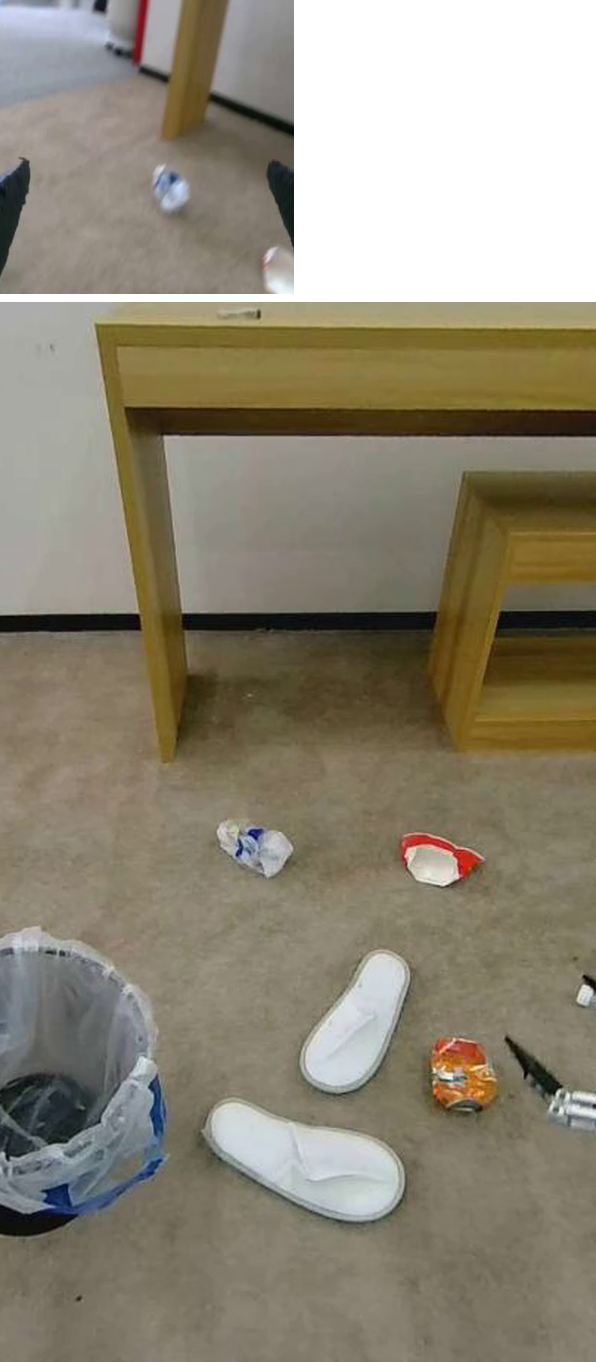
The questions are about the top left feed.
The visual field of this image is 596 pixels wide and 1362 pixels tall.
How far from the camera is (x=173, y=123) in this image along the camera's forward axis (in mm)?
1210

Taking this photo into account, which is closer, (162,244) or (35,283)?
(35,283)

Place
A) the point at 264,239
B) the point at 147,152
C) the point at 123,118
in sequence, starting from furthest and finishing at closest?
the point at 123,118 > the point at 147,152 > the point at 264,239

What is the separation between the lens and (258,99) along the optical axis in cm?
159.3

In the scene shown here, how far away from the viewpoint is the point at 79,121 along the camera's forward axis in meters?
1.197

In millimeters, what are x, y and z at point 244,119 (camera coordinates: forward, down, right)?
(1594, -107, 518)

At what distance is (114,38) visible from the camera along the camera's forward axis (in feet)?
7.417

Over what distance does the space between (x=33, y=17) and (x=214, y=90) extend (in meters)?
2.249

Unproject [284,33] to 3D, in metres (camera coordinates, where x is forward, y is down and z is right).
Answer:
(1.491, -0.417, 0.674)

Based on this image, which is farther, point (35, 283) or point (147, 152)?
point (147, 152)

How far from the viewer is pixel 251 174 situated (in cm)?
109.3

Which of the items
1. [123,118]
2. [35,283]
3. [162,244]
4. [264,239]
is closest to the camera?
[35,283]

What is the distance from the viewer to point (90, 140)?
1.078 metres

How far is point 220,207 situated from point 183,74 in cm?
46.0

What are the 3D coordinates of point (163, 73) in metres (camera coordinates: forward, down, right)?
(1.872, -0.347, 0.100)

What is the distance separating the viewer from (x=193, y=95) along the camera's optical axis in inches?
51.91

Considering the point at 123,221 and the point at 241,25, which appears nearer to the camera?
the point at 123,221

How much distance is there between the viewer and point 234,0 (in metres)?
1.596

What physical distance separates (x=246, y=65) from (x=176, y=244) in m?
1.122

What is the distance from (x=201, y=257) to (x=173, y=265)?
8.1cm

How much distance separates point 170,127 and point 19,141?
586 mm

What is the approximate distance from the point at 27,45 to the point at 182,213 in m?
1.765

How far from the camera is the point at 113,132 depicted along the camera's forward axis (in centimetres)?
117.1
